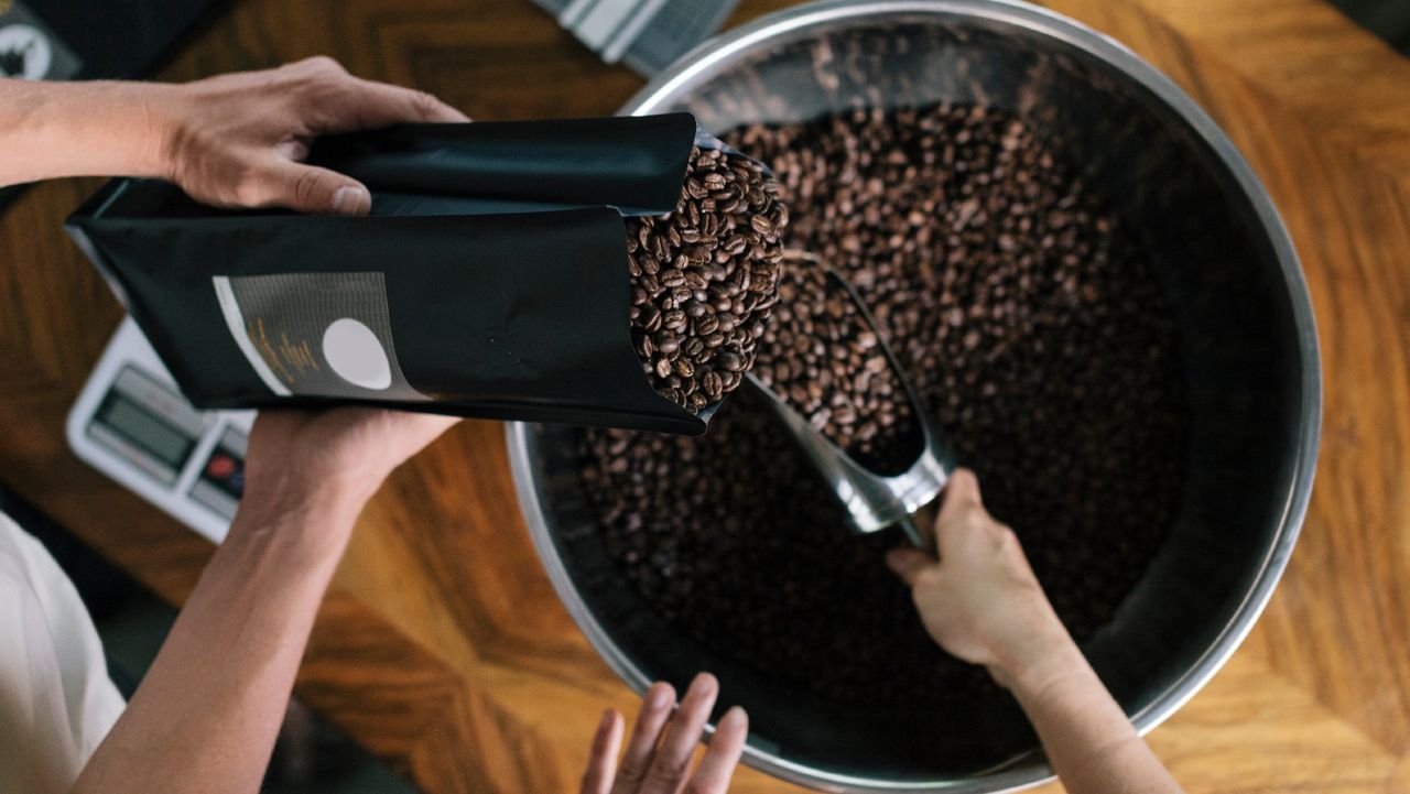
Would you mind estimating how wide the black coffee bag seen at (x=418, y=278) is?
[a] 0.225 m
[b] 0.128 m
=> b
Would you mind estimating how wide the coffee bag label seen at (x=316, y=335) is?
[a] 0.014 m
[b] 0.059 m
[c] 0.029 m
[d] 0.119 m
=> b
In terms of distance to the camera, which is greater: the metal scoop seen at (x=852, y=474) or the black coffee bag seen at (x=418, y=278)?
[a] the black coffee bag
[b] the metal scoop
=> b
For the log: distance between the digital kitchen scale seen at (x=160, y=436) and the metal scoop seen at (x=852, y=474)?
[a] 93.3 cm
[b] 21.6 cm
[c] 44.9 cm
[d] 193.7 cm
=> c
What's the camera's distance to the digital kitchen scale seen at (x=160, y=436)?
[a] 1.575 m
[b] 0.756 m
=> b
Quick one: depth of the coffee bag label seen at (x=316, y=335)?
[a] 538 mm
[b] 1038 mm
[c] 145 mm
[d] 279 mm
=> a
